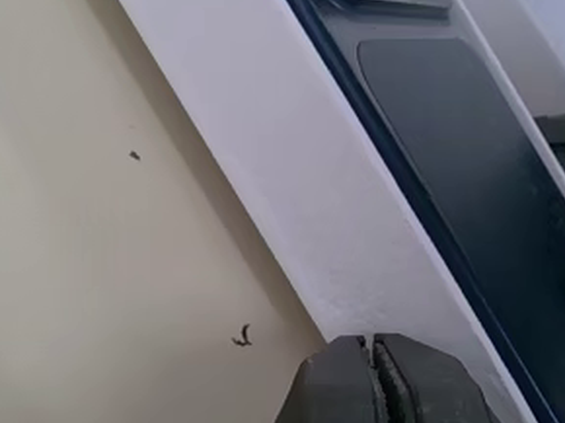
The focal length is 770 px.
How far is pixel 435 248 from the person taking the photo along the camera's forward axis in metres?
0.099

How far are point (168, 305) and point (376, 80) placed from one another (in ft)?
0.139

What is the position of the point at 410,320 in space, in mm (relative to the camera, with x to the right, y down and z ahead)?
(16, 14, 98)

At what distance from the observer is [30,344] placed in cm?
9.0

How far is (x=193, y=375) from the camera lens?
0.342 feet

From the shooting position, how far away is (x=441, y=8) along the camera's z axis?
15.3 centimetres

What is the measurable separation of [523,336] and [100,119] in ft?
0.227

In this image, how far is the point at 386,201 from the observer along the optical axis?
9.9 centimetres

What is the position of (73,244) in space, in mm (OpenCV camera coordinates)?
(-28, 5, 102)

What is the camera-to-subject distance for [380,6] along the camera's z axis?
125 mm

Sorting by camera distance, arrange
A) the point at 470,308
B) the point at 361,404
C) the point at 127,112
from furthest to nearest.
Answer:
1. the point at 127,112
2. the point at 470,308
3. the point at 361,404

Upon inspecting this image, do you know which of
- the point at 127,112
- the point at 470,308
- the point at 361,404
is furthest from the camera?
the point at 127,112

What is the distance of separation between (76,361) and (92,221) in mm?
22

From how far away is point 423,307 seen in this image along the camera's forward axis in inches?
3.85

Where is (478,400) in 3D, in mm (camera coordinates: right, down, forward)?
(20, 19, 77)

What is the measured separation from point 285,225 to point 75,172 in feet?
0.101

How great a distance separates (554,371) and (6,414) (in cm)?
7.1

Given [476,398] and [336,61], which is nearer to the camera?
[476,398]

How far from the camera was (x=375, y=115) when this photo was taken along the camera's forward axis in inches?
4.06

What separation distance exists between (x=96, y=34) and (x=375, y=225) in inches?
2.30

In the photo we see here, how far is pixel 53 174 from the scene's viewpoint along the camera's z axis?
0.349 ft

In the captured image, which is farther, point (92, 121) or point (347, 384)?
point (92, 121)

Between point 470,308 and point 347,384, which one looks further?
point 470,308
